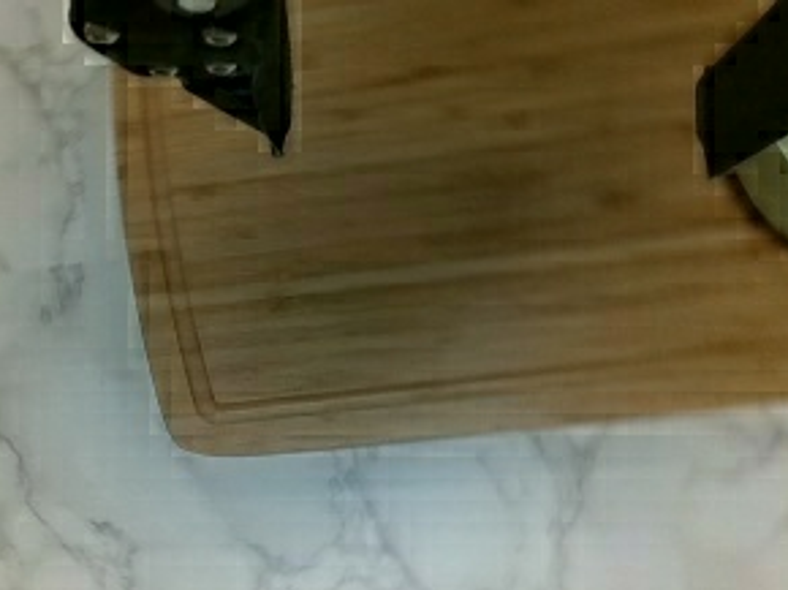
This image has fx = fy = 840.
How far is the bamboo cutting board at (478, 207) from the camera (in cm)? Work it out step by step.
Physical span ≈ 27.7 cm
Endpoints: (129, 243), (729, 182)
Apparent span = sqrt((729 - 129)^2 + (243 - 182)^2) = 603 px
Depth = focal length * physical span / apparent span = 840 * 27.7 / 603 = 38.6 cm
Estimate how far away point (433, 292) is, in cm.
38.0
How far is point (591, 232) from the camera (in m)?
0.382
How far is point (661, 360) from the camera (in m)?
0.371
